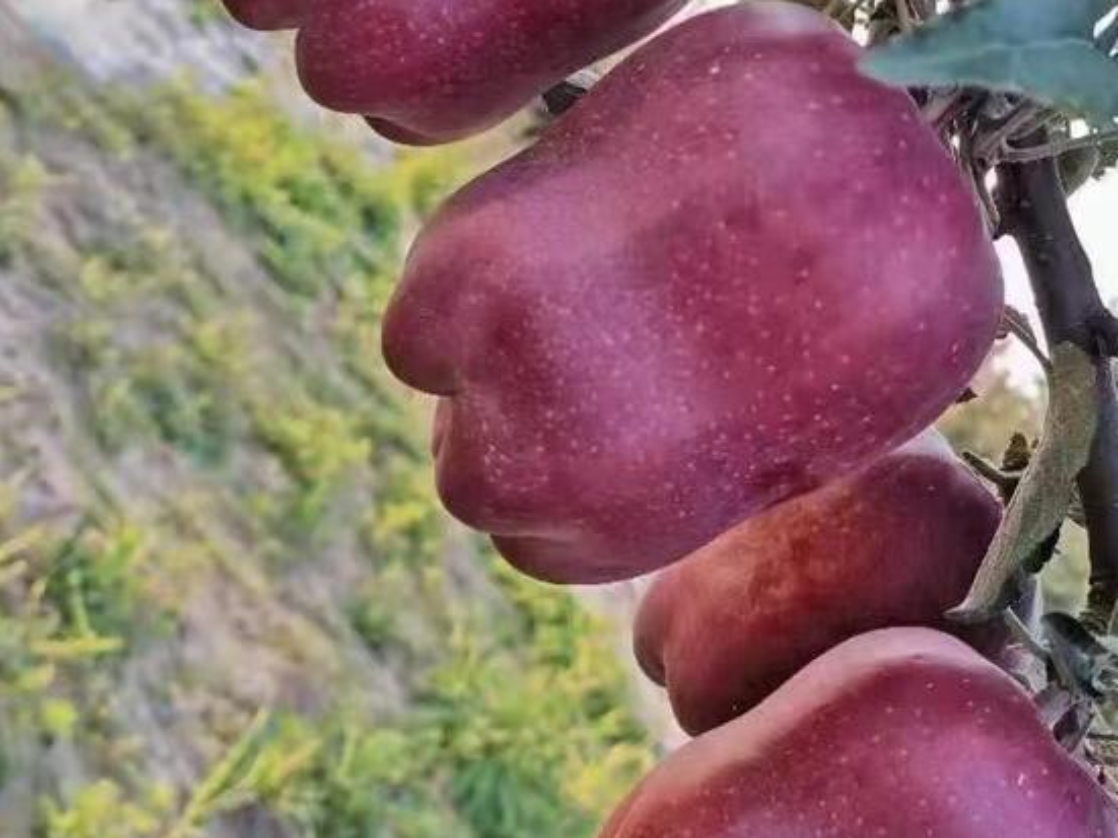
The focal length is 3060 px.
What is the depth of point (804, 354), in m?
0.429
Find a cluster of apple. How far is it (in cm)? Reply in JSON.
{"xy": [688, 384], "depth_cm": 43.0}
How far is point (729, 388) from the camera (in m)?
0.430
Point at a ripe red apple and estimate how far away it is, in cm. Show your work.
Position in the image: (696, 295)
Edge pixels: (443, 477), (930, 132)
Size in the image = √((930 - 443)² + (477 - 132)²) = 597 px
Actual size ≈ 8.4 cm
Distance from the camera = focal length · actual size / size in the image = 3060 · 8.4 / 597 = 43.1 cm
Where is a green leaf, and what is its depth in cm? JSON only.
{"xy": [1041, 35], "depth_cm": 36.2}
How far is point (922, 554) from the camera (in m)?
0.492
